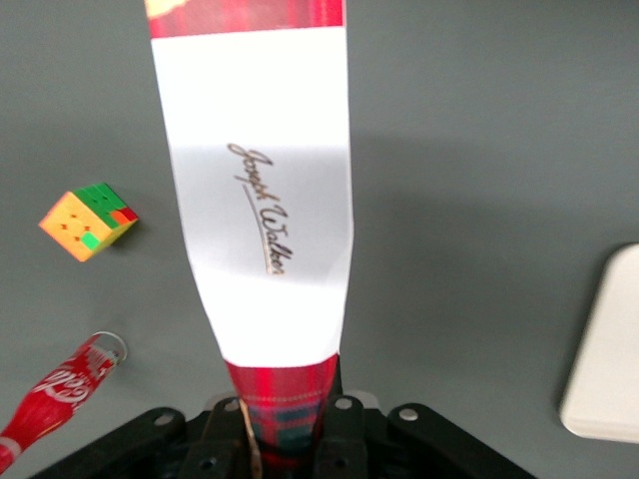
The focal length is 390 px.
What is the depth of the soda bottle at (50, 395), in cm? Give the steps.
Real span: about 5.1 cm
Edges: (39, 382), (70, 417)
Apparent span = sqrt((70 - 39)^2 + (417 - 382)^2) = 47 px
Distance = focal length * real span / apparent span = 390 * 5.1 / 47 = 42.3 cm
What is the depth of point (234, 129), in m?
0.068
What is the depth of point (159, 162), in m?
0.427
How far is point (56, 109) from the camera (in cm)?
41.5
